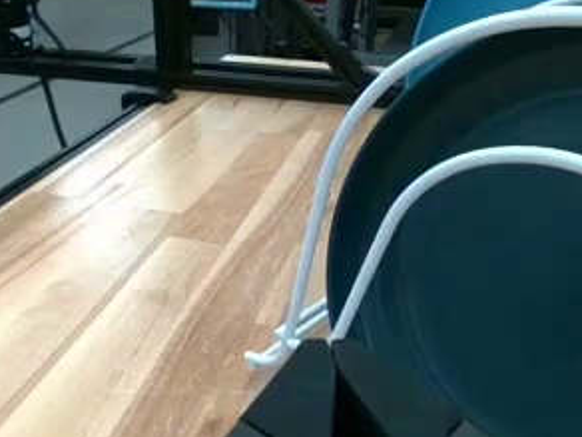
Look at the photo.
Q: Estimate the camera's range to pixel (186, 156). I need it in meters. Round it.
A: 0.58 meters
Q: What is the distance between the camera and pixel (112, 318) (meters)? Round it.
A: 0.37 meters
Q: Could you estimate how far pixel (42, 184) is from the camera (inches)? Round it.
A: 21 inches
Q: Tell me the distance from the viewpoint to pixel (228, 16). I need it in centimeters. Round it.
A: 261 centimeters
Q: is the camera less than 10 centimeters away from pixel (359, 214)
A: no
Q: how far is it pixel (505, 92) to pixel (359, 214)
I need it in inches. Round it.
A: 3 inches
